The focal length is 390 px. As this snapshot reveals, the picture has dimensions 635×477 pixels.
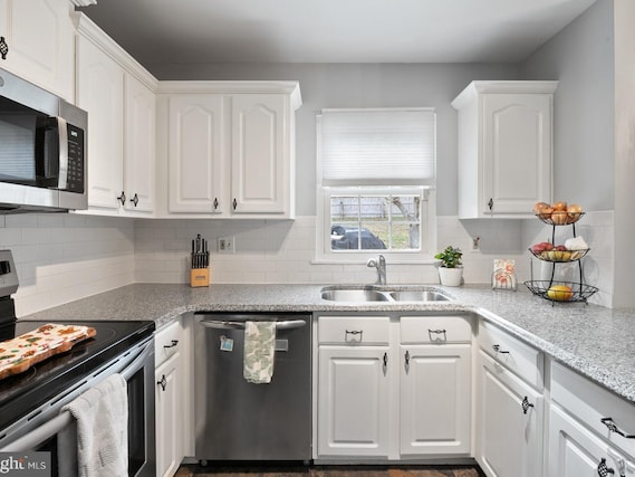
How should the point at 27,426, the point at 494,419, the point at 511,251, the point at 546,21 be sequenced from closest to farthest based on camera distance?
the point at 27,426 < the point at 494,419 < the point at 546,21 < the point at 511,251

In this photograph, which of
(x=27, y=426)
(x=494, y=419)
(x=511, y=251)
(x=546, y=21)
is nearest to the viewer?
(x=27, y=426)

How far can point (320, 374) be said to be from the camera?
217cm

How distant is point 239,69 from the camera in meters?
2.92

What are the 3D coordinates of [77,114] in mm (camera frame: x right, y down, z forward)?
(-941, -486, 1577)

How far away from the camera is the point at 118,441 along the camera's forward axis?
128 centimetres

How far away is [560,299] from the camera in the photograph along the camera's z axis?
204cm

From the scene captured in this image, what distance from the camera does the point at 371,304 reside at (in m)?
2.16

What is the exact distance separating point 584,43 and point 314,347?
228 cm

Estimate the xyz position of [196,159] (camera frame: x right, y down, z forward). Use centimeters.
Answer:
(-77, -51, 254)

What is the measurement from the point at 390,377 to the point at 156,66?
271 centimetres

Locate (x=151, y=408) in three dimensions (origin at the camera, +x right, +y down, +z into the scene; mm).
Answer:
(-718, 734, 1727)

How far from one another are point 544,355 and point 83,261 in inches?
93.9

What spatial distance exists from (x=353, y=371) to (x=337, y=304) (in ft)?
1.26

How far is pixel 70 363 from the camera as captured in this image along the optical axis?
117cm

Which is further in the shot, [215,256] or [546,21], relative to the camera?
[215,256]

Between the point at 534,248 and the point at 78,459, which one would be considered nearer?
the point at 78,459

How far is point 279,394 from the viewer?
2145mm

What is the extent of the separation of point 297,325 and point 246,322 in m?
0.27

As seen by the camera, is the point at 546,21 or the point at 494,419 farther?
the point at 546,21

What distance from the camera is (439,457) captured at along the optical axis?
2185 mm

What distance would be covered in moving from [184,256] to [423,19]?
2.21 meters

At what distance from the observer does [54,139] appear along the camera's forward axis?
54.7 inches
